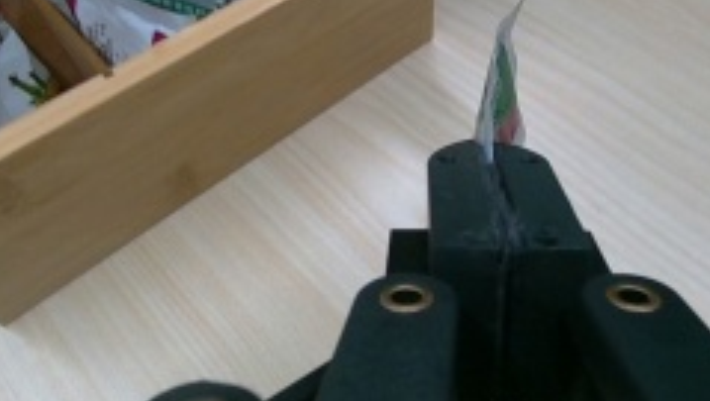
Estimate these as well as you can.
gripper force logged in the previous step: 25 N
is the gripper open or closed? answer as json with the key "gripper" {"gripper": "closed"}
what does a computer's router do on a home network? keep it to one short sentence a router passes data between the devices on your home network and the internet.
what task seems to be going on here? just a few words moving small packets in or out of a box
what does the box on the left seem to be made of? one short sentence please it looks like it's made of light wood, maybe bamboo.
Is the gap between the camera and the spot at pixel (343, 381) smaller than 10 centimetres? yes
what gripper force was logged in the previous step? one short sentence the logged gripper force was 25 N.
